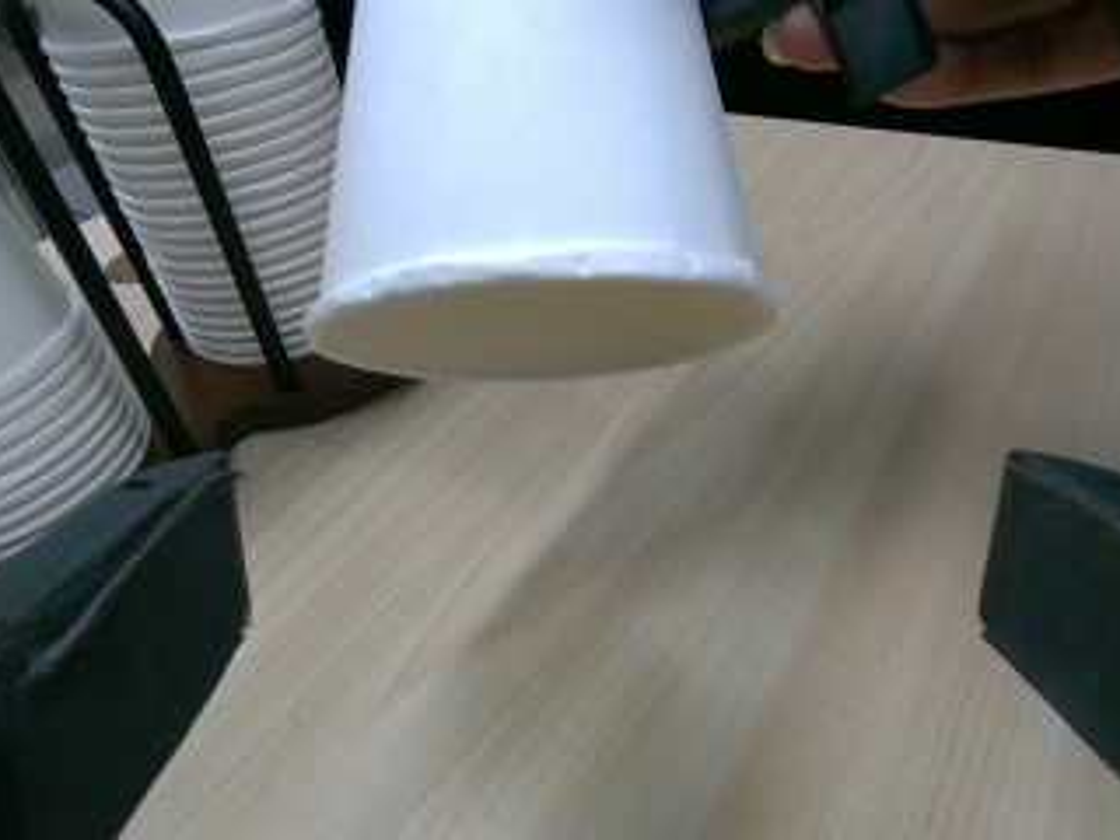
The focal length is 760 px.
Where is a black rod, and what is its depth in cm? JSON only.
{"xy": [162, 411], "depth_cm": 20.6}
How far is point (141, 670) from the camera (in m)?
0.065
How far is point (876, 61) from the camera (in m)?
0.157
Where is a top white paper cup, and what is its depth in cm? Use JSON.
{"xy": [540, 250], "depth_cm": 9.5}
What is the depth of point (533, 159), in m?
0.099
